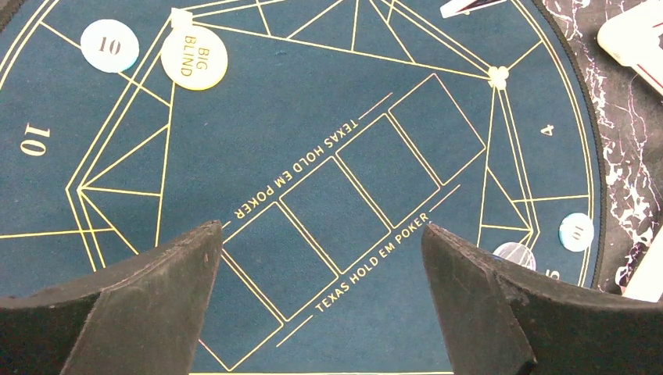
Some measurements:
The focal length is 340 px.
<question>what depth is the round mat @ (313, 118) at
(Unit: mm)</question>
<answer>~293 millimeters</answer>
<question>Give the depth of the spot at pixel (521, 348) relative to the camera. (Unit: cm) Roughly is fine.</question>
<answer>~7 centimeters</answer>
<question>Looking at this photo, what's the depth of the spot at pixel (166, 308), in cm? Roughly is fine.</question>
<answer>~10 centimeters</answer>
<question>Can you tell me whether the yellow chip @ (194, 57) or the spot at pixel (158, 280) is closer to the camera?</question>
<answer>The spot at pixel (158, 280)</answer>
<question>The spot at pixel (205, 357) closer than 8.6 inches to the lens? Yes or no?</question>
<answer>No</answer>
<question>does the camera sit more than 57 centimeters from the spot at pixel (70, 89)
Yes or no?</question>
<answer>No</answer>
